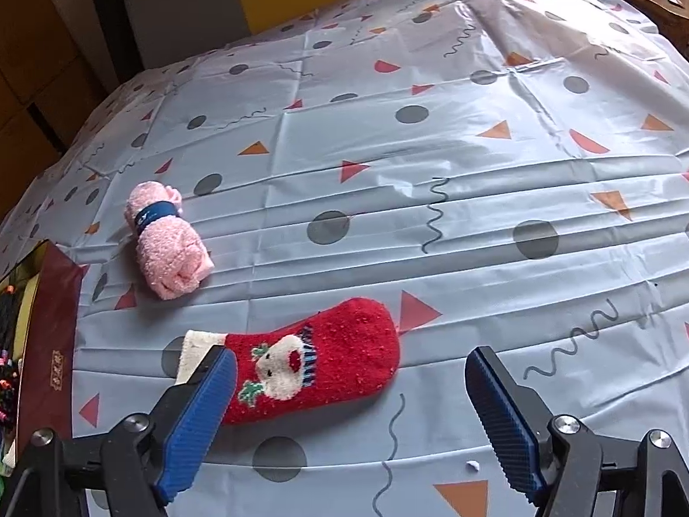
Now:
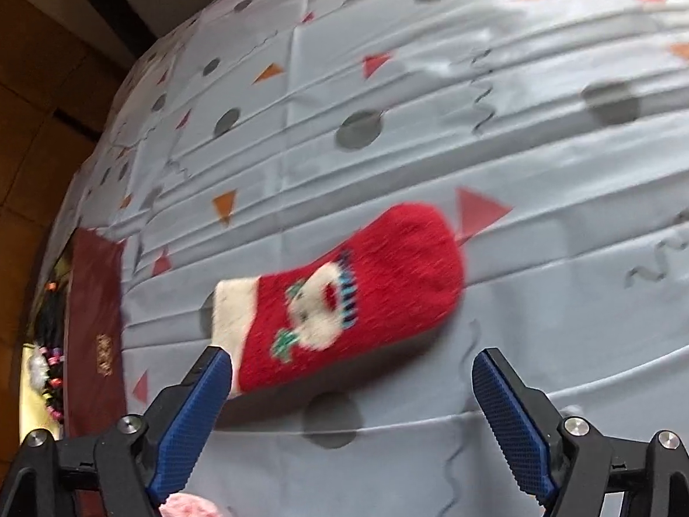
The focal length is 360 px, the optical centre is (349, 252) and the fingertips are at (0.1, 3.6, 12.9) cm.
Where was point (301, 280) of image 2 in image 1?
[266, 343]
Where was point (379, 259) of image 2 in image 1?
[336, 338]
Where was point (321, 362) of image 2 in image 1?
[280, 410]
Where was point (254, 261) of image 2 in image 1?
[221, 319]
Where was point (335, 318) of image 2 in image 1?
[296, 377]
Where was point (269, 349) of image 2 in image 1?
[236, 394]
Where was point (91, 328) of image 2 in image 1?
[47, 341]
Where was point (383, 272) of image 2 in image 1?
[338, 348]
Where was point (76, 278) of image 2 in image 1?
[40, 289]
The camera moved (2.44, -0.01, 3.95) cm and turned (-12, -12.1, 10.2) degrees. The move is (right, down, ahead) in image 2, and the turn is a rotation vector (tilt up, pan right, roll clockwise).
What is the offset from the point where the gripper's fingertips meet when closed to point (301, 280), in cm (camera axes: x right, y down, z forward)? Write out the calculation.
Match in image 1: (266, 343)
Lens distortion: small
Without the rotation = (266, 343) rotated by (12, 12.1, -10.2) degrees = (355, 271)
Shift in x = 355 − 301 = 54 px
Pixels from centre = 355 − 349 = 6 px
Depth = (focal length × move right − pixels from centre × move ahead) / shift = (360 × 2.44 − 6 × 3.95) / 54 = (878.4 − 23.7) / 54 = 854.7 / 54 = 15.8 cm
Right of the camera = (x − centre x) × depth / focal length = (301 − 349) × 15.8 / 360 = -2.1 cm
Down from the camera = (y − centre y) × depth / focal length = (280 − 252) × 15.8 / 360 = 1.2 cm
From the fingertips = (right, down, depth) − fingertips = (-2.1, 1.2, 15.8) − (0.1, 3.6, 12.9) = (-2.2, -2.4, 2.9) cm
Between the fingers? no
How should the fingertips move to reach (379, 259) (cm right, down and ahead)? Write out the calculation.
Match in image 1: (336, 338)
Lens distortion: small
Without the rotation = (336, 338) rotated by (12, 12.1, -10.2) degrees = (421, 256)
Shift in x = 421 − 379 = 42 px
Pixels from centre = 421 − 349 = 72 px
Depth = (focal length × move right − pixels from centre × move ahead) / shift = (360 × 2.44 − 72 × 3.95) / 42 = (878.4 − 284.4) / 42 = 594 / 42 = 14.1 cm
Right of the camera = (x − centre x) × depth / focal length = (379 − 349) × 14.1 / 360 = 1.2 cm
Down from the camera = (y − centre y) × depth / focal length = (259 − 252) × 14.1 / 360 = 0.3 cm
From the fingertips = (right, down, depth) − fingertips = (1.2, 0.3, 14.1) − (0.1, 3.6, 12.9) = (1.1, -3.3, 1.2) cm
Between the fingers? no
